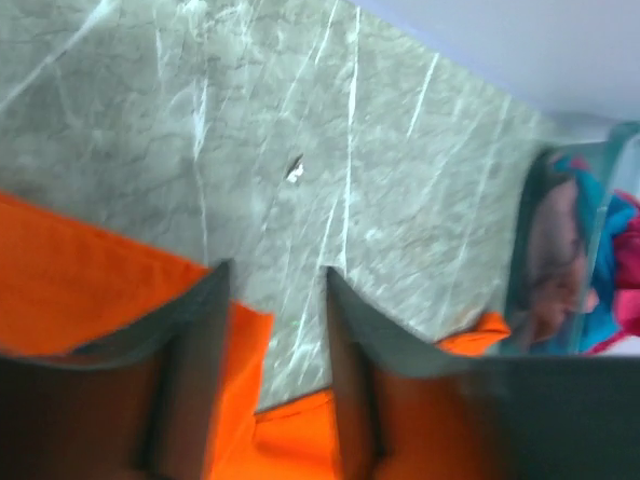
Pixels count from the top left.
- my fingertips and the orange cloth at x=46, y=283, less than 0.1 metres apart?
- yes
